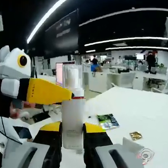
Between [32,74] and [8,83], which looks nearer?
[8,83]

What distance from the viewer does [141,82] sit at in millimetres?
2048

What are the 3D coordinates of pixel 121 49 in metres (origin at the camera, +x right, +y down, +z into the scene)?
(2.629, -2.358, 5.367)

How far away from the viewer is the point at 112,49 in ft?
18.216

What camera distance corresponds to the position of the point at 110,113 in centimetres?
58.8

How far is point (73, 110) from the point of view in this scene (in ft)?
0.325

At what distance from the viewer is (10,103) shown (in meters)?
0.119

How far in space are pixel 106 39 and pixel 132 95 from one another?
500.3 cm

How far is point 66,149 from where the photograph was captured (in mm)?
314

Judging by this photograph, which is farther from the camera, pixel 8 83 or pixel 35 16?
pixel 35 16

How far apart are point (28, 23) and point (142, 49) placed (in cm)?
641.0

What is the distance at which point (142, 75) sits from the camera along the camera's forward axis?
81.46 inches

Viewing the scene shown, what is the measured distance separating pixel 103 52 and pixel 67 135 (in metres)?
6.067

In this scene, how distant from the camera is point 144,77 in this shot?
2.050 metres

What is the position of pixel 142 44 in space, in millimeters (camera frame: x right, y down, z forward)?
(3894, -2457, 4388)

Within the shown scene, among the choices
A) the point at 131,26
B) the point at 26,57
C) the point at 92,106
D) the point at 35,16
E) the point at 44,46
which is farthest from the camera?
the point at 131,26

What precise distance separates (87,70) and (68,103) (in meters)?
3.455

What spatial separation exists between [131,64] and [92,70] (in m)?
3.370

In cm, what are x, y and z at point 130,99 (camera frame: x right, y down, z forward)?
(46.3, 15.5, 77.8)

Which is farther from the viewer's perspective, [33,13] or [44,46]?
[33,13]

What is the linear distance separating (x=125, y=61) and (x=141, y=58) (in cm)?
123.1

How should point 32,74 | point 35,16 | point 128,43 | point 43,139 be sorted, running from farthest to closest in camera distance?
point 128,43 > point 35,16 > point 32,74 > point 43,139

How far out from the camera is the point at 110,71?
304.8 centimetres
